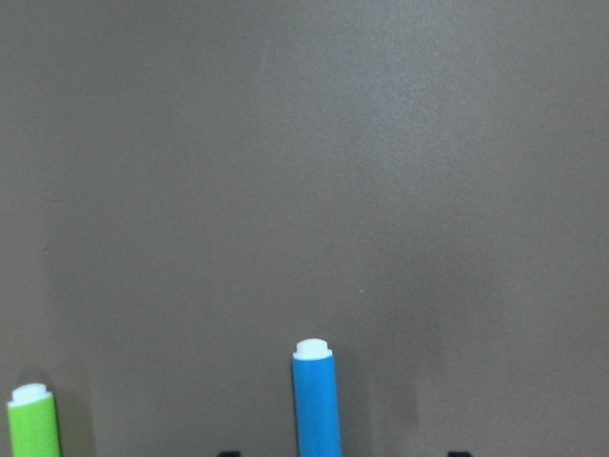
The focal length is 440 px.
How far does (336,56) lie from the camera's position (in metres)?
0.19

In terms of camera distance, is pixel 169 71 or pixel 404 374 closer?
pixel 404 374

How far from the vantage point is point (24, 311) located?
0.18 metres

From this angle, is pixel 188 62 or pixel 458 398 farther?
pixel 188 62

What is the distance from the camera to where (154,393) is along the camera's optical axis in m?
0.18

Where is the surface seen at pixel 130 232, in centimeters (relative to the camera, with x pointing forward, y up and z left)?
(18.8, -0.2, 7.4)

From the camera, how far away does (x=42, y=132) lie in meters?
0.20

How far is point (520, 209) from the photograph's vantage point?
0.18 meters

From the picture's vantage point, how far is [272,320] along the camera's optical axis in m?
0.18

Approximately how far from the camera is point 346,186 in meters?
0.19

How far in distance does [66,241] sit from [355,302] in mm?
126

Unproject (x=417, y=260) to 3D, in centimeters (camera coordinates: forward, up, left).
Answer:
(18.1, -1.4, -4.6)

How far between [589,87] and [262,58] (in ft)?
0.47

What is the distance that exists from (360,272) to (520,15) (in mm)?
134

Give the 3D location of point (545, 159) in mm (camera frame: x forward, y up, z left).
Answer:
(184, 28, -101)

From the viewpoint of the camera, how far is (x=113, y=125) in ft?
0.64

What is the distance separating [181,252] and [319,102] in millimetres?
88

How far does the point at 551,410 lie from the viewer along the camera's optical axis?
0.562 ft

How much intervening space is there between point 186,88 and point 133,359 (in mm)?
119

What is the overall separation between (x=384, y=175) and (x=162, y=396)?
0.13 meters
